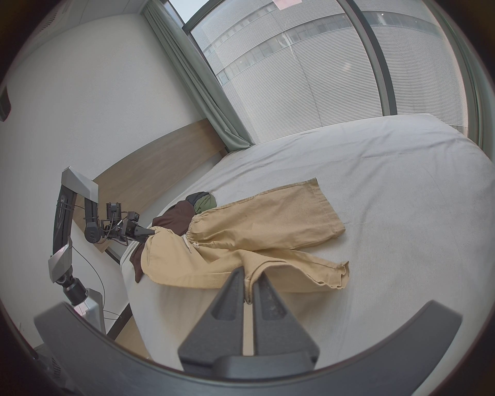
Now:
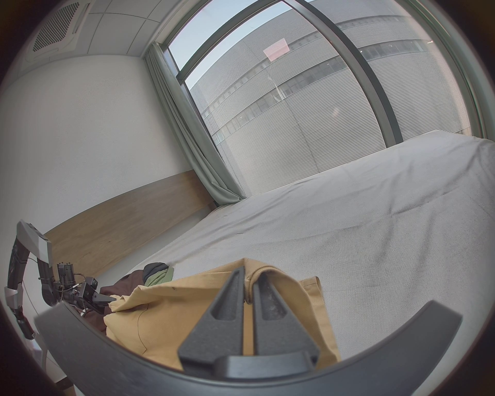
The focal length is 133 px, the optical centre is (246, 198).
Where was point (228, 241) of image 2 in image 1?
[254, 171]
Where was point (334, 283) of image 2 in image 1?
[324, 181]
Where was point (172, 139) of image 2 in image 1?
[183, 90]
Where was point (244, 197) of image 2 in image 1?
[253, 143]
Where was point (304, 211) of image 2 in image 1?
[308, 152]
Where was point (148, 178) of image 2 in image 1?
[166, 129]
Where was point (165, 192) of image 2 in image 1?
[183, 140]
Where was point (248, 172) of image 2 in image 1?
[258, 121]
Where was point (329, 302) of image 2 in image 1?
[322, 187]
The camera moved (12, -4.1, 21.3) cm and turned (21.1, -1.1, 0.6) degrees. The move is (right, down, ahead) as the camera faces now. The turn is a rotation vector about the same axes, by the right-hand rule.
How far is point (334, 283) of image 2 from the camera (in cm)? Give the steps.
Match in image 1: (324, 181)
Lens distortion: too large to triangulate
Depth ≈ 15.4 cm
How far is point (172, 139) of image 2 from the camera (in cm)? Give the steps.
Match in image 1: (183, 90)
Lens distortion: too large to triangulate
Depth ≈ 122.1 cm
